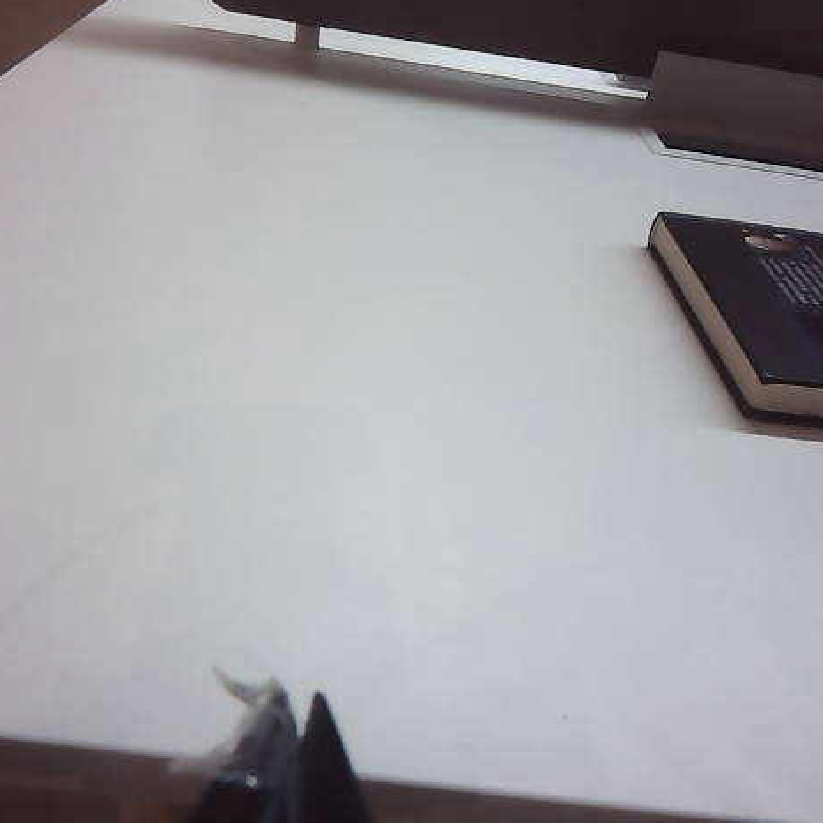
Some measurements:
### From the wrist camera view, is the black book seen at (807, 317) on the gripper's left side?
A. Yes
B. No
B.

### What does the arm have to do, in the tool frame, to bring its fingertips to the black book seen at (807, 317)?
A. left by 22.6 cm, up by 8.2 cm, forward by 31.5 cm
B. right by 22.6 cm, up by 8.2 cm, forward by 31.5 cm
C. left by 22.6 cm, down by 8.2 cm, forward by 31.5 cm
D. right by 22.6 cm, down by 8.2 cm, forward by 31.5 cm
D.

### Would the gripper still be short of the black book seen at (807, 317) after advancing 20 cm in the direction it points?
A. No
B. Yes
B.

